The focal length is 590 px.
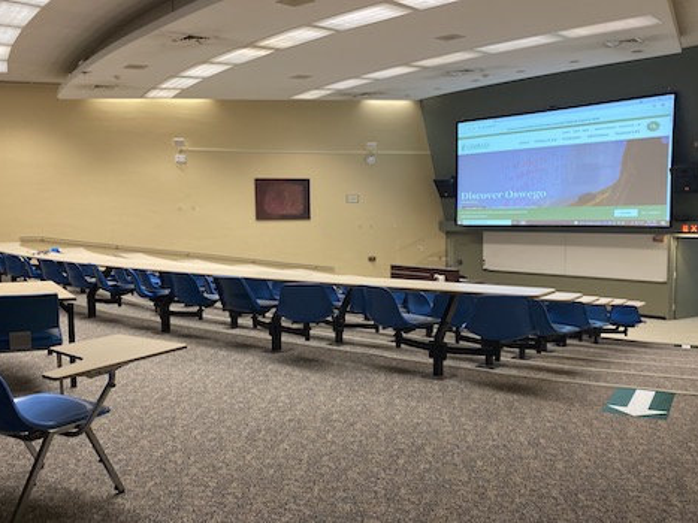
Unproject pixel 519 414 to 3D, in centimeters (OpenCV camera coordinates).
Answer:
(109, 99, 386)

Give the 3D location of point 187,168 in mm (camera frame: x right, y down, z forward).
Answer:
(-3763, -2176, 13489)

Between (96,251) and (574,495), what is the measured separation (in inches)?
481

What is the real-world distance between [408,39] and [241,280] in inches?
196

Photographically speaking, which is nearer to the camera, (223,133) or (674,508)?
(674,508)

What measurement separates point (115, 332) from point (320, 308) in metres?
2.66

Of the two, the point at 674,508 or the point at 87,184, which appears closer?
the point at 674,508

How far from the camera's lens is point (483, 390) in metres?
4.41

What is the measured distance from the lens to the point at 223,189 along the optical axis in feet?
45.3

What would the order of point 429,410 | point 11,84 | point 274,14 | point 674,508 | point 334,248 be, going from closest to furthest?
point 674,508 → point 429,410 → point 274,14 → point 11,84 → point 334,248

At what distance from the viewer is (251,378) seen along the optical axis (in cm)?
467

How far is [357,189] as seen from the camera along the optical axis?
14.9 meters

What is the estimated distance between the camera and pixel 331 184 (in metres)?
14.7

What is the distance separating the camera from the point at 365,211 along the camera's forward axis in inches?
592

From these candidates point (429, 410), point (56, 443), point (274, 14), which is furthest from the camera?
point (274, 14)

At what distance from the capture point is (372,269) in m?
15.2

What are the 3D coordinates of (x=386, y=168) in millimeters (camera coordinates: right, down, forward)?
(945, -2393, 15150)

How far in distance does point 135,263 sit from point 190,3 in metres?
3.37

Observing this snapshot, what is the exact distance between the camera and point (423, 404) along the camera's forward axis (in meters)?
4.06

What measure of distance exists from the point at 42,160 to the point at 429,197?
30.5 ft

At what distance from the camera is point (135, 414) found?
3.75 m

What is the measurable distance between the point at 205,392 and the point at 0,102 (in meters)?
10.8

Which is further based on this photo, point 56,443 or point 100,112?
point 100,112
